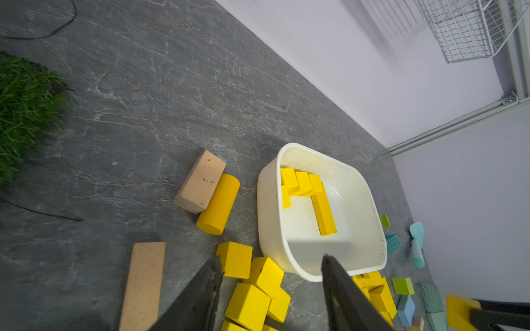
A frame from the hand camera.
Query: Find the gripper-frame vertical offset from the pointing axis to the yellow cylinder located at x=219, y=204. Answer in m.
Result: down: 0.042
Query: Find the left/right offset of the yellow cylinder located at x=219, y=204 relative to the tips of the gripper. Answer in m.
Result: left: 0.052
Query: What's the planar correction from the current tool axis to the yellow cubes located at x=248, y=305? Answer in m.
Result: left: 0.018, then down: 0.111
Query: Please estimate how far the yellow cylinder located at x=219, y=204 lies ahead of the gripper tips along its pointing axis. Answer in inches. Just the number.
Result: 4.0
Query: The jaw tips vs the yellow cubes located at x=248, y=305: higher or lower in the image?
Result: higher
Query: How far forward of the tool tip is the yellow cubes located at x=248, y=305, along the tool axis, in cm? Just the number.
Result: 4.1
